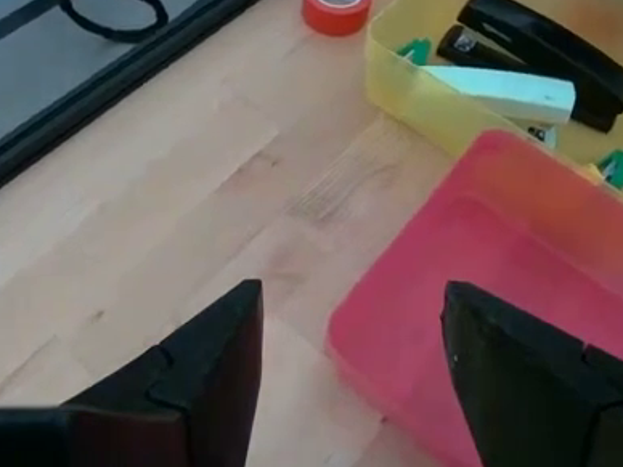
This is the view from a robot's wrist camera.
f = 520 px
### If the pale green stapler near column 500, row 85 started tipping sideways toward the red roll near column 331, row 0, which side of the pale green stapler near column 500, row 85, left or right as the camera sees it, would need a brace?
left

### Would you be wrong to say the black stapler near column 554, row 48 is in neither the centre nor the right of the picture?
yes

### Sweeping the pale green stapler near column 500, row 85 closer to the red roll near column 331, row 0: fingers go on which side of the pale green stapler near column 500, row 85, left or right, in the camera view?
right

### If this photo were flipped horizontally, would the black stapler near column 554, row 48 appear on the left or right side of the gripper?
left

